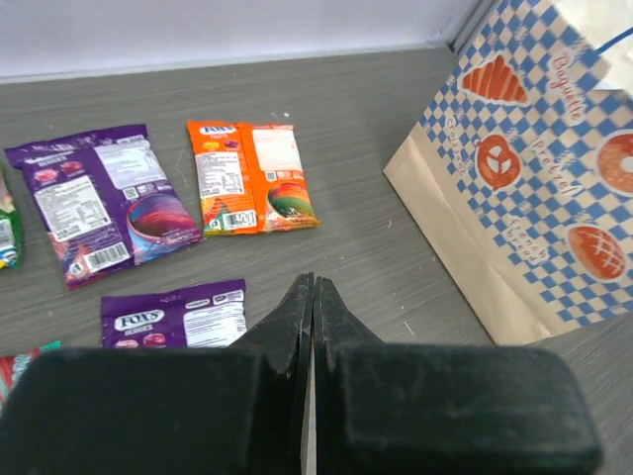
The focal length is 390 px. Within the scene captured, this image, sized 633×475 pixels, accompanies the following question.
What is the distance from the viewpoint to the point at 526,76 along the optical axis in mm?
321

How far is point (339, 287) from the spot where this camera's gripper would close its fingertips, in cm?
30.0

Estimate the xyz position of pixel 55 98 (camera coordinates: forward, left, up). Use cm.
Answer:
(45.4, 30.9, 16.7)

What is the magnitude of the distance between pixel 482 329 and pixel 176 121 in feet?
1.510

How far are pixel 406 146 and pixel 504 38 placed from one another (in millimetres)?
174

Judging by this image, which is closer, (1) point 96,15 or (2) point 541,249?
(2) point 541,249

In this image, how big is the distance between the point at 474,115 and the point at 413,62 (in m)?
0.365

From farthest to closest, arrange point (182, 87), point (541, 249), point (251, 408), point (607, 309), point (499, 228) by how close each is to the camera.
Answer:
point (182, 87)
point (499, 228)
point (541, 249)
point (607, 309)
point (251, 408)

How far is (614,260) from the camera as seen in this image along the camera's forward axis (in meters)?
0.309

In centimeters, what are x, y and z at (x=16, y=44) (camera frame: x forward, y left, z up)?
(43.9, 34.3, 22.3)

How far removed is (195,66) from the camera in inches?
21.23

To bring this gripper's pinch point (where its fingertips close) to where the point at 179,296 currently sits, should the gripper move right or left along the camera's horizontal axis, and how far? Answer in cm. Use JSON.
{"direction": "left", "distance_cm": 13.2}

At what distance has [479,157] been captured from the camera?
0.393 m

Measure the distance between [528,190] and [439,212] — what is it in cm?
12.9

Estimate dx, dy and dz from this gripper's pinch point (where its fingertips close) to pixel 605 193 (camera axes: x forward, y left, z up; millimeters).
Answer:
(149, -227, 53)

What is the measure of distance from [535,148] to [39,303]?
46.7 centimetres

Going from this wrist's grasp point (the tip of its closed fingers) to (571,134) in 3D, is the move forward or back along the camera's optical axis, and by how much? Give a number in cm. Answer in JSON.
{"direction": "forward", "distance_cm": 15.7}

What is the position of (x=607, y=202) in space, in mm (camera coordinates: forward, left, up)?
(300, -228, 29)

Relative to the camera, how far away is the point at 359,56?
652mm

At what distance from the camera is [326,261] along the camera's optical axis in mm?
456

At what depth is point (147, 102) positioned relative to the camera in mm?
489

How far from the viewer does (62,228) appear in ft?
1.190

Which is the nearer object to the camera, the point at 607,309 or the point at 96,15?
the point at 607,309

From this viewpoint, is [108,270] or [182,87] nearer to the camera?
[108,270]

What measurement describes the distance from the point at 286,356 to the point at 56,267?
38.6 cm

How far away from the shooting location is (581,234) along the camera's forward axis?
0.326 m

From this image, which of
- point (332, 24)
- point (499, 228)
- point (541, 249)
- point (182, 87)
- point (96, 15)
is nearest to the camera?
point (541, 249)
